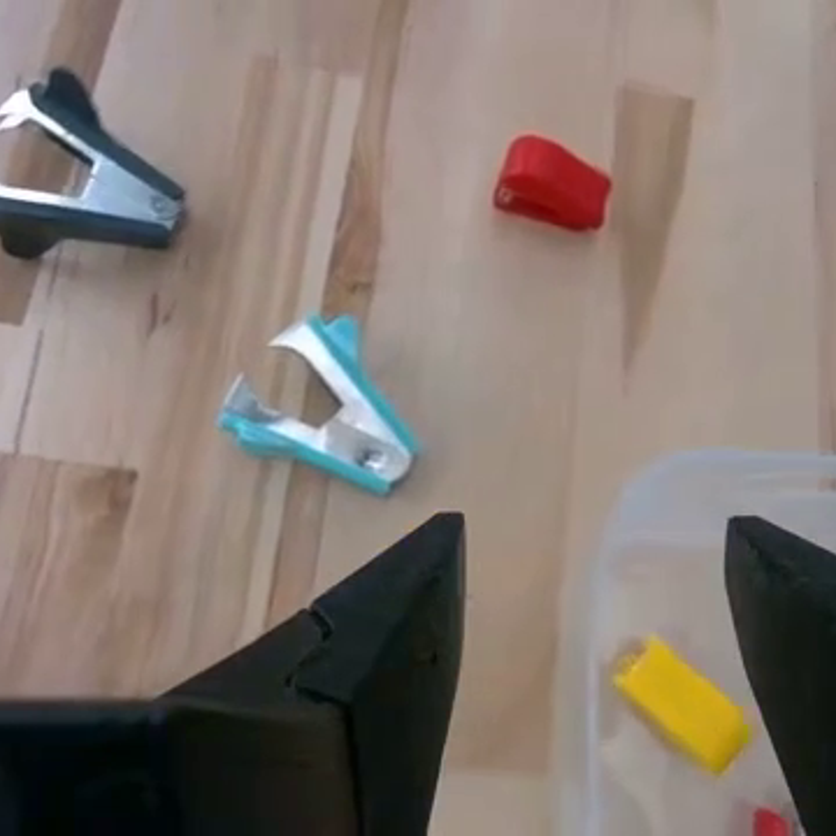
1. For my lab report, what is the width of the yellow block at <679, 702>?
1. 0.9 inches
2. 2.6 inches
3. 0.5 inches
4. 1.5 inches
1
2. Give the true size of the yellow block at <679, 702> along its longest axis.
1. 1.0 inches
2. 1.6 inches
2
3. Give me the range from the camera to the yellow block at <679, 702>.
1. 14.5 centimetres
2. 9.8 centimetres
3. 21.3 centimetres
3
